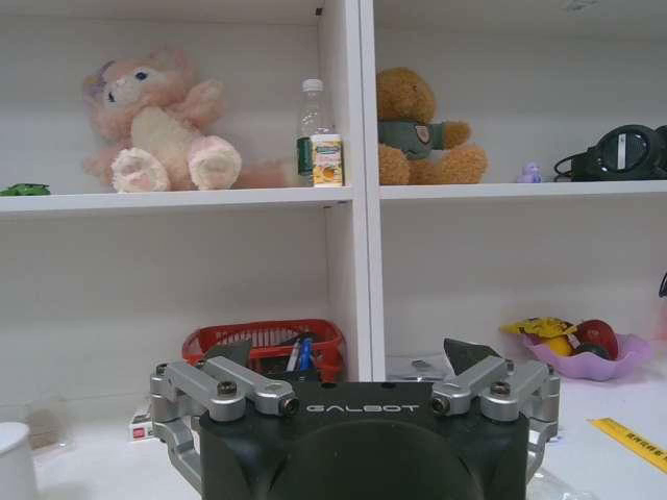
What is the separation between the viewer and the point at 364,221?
1.834ft

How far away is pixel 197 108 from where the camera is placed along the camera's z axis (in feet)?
2.07

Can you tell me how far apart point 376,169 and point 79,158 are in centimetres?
52.7

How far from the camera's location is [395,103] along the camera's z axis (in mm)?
695

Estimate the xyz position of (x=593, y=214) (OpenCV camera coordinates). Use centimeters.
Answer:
(57.7, -8.5, 88.7)

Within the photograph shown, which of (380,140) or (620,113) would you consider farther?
(620,113)

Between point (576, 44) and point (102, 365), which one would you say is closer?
point (102, 365)

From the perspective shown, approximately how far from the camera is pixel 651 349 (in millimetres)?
714

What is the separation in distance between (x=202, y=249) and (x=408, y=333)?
43.8 cm

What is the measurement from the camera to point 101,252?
0.72 meters

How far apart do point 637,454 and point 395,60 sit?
0.73m

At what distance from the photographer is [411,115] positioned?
70.5cm

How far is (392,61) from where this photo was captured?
794 millimetres

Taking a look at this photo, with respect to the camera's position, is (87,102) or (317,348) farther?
(87,102)

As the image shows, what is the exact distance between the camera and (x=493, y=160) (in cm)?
84.6

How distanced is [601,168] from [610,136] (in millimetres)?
54

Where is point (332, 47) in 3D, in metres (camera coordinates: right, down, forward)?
(0.005, -0.321, 0.634)
